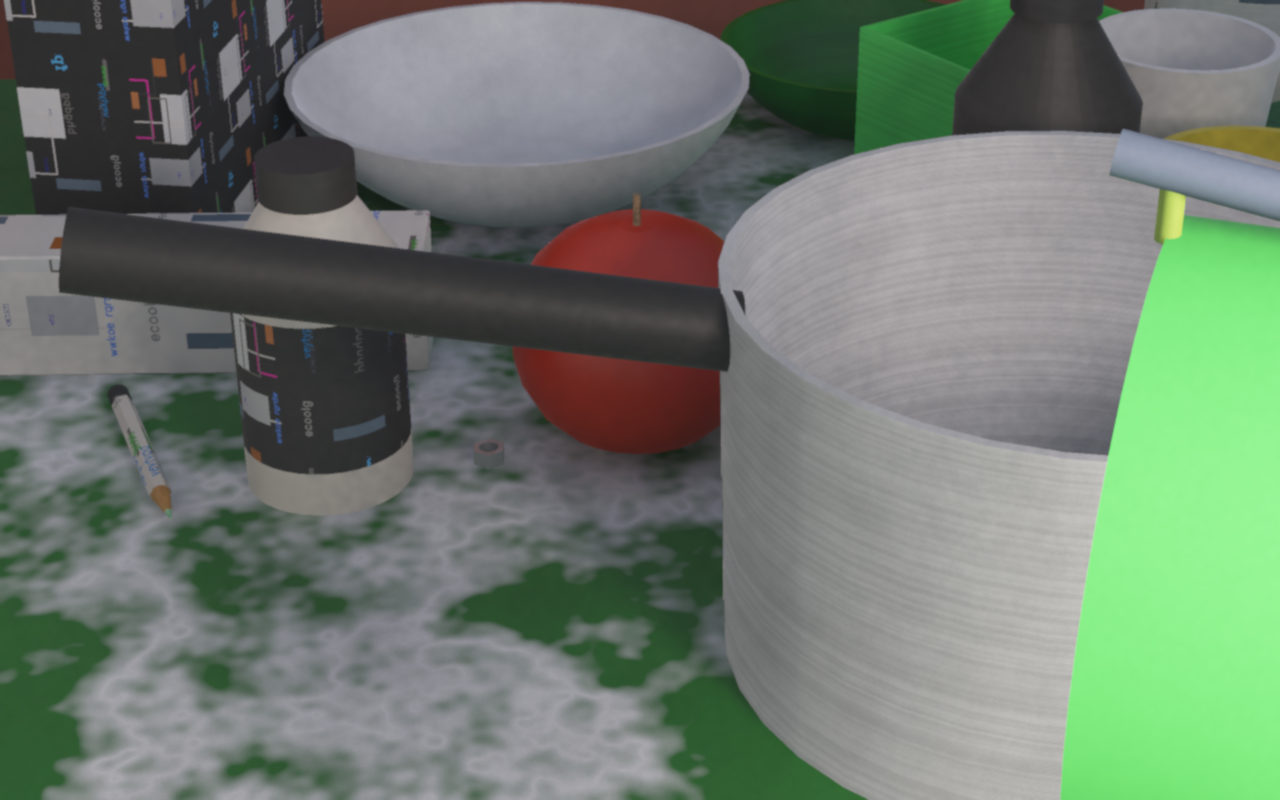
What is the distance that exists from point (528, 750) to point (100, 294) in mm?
164

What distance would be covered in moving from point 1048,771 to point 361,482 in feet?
0.823

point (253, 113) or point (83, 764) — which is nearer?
point (83, 764)

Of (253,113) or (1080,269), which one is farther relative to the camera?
(253,113)

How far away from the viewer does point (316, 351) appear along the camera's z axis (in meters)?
0.673

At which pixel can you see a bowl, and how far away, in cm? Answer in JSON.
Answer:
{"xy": [519, 107], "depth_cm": 97.9}

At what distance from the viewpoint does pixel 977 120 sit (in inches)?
28.52

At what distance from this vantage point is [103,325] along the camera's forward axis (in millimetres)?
775

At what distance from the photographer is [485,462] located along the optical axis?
72.5 cm

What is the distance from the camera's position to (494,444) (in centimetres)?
73.1

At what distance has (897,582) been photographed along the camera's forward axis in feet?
1.767

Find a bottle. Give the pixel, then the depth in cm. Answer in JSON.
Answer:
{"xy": [315, 374], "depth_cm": 67.7}

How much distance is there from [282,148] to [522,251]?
8.17 inches

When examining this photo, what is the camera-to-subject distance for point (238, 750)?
596 mm

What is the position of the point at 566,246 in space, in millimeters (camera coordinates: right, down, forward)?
(-23, -49, 708)

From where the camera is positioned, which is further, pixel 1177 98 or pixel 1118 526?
pixel 1177 98

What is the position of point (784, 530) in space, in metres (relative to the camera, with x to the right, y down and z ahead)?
(0.037, 0.033, 0.565)

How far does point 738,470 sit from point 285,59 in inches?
15.91

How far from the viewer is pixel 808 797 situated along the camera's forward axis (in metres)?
0.578
